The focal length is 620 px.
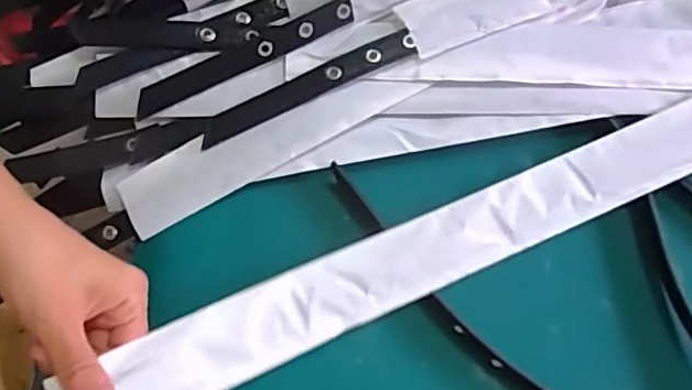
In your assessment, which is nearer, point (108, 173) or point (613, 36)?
point (108, 173)

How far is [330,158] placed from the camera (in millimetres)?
418

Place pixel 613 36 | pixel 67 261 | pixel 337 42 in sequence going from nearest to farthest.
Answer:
pixel 67 261, pixel 337 42, pixel 613 36

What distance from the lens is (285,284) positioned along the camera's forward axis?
0.360 m

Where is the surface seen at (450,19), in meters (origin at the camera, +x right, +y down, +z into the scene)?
(0.067, -0.119, 0.435)

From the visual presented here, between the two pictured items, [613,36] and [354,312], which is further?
[613,36]

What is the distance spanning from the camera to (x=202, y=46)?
412mm

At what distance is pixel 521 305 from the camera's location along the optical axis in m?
0.417

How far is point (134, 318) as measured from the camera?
1.021 feet

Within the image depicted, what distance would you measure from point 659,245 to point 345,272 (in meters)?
0.216

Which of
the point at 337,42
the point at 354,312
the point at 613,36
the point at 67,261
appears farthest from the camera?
the point at 613,36

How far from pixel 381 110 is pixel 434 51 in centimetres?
5.2

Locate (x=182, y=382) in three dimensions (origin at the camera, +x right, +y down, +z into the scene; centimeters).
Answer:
(-8.7, 9.8, 31.4)

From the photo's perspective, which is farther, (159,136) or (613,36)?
(613,36)

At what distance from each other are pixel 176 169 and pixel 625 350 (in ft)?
1.024

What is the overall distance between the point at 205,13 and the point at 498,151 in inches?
8.86

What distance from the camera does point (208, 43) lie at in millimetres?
413

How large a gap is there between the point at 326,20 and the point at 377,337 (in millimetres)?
211

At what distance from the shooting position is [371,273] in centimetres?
38.7

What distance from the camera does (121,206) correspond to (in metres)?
0.407

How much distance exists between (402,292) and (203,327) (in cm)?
12.8

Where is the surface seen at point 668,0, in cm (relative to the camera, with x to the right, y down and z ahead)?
(23.2, -14.4, 50.4)

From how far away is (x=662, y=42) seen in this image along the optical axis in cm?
48.0
